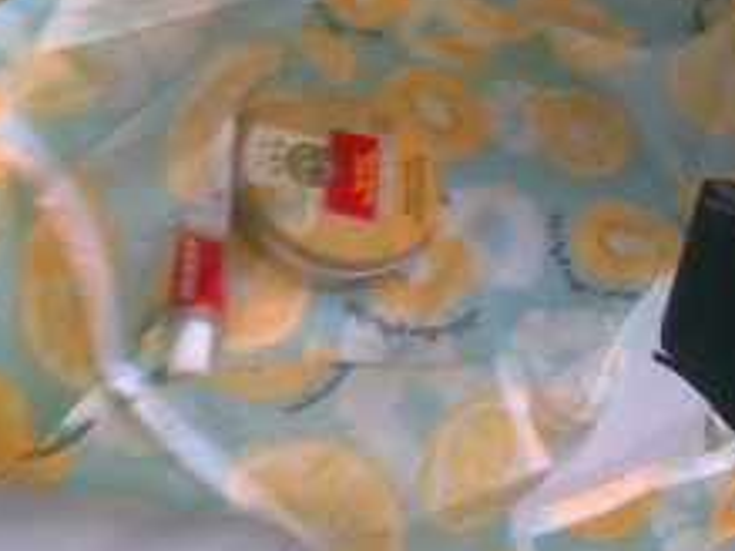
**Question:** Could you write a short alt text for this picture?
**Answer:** A round tin and a small tube lie on a crumpled fruit-patterned cloth.

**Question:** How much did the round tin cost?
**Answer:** Can't tell from the photo.

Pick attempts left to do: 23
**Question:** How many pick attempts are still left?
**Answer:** There are 23 pick attempts left.

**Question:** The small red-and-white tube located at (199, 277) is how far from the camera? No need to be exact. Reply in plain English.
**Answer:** 0.22 m or so.

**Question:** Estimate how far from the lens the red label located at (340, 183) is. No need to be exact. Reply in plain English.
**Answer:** Roughly 0.25 m from the viewpoint.

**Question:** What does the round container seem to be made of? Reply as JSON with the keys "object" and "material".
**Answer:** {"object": "round container", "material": "metal"}

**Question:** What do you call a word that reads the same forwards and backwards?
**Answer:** It is called a palindrome.

